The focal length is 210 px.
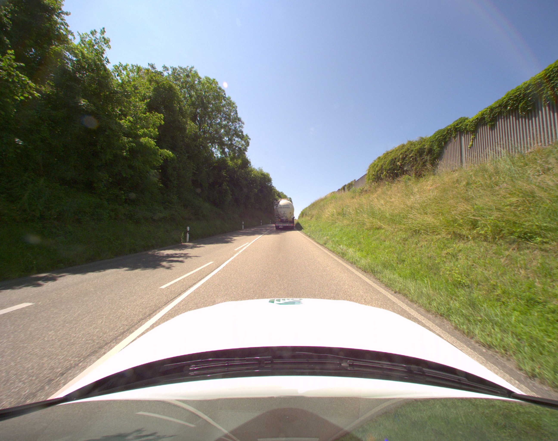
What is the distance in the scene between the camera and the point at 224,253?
948cm

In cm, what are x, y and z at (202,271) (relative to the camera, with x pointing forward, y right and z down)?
(617, -238, 153)

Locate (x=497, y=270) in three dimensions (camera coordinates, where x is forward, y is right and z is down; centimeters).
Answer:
(420, 432, 102)

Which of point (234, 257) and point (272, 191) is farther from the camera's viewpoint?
point (272, 191)

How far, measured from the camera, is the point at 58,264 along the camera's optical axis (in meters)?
7.02

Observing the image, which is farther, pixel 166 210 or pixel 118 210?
pixel 166 210

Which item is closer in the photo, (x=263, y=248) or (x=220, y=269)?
(x=220, y=269)

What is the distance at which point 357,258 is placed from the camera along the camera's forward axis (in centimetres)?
736

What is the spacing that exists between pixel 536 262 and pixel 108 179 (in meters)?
17.1

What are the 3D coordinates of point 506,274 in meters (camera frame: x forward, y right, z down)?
(4.02, 4.31, 1.05)

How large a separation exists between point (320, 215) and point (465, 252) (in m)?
21.3

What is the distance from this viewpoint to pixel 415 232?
784 centimetres

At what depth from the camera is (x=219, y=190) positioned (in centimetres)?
2811

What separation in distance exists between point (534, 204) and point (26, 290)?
1134cm

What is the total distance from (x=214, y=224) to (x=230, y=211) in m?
7.76

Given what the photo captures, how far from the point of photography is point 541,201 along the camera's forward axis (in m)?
4.43

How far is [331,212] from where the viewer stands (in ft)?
66.0

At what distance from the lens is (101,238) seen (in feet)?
30.3

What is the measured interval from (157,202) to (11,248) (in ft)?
32.4

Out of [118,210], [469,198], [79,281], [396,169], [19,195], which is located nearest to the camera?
[79,281]

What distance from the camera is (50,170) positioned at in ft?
30.6

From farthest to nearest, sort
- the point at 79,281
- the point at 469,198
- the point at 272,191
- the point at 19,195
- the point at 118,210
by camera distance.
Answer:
the point at 272,191
the point at 118,210
the point at 19,195
the point at 469,198
the point at 79,281

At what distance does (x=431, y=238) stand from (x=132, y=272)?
30.3ft
